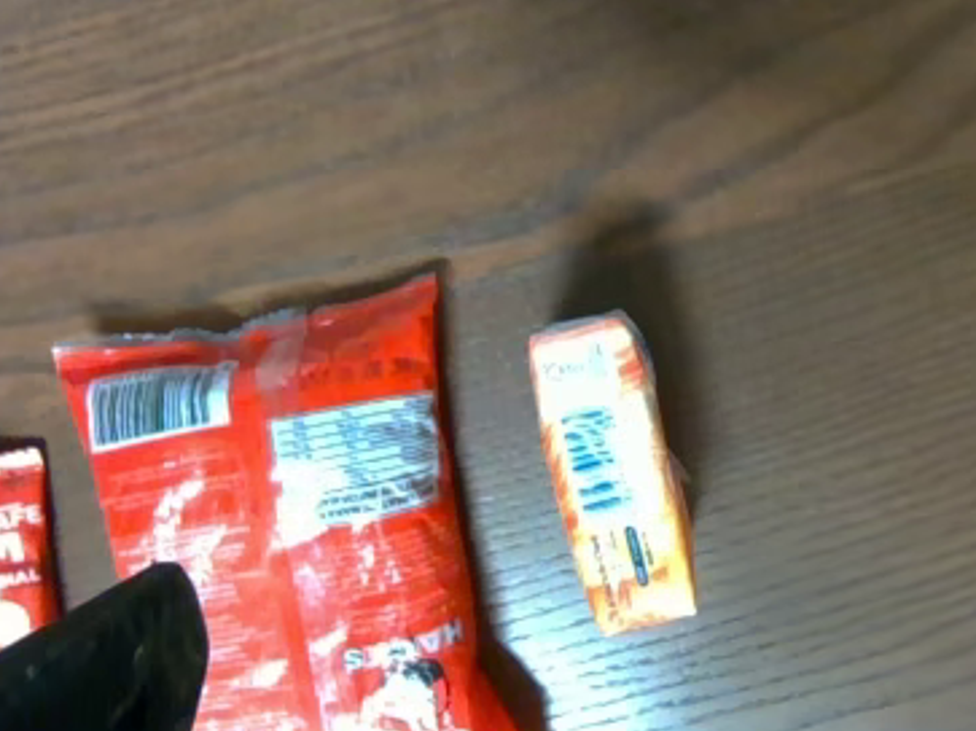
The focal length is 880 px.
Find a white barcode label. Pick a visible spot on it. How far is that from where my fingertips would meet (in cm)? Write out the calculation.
Where the fingertips would meet: pixel (616, 626), depth ~ 9.5 cm
White barcode label: pixel (151, 404), depth ~ 23.5 cm
Forward = object depth - fingertip depth = 23.5 - 9.5 = 14.0 cm
Right of the fingertips ~ -12.6 cm
Down from the fingertips ~ -0.8 cm
Straight-line distance = sqrt(forward**2 + right**2 + down**2) = sqrt(14.0**2 + (-12.6)**2 + (-0.8)**2) = 18.9 cm
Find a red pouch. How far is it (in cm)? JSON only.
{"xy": [270, 460], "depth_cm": 23.2}
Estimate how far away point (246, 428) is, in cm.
23.2
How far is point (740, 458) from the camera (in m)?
0.259
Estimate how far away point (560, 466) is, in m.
0.210
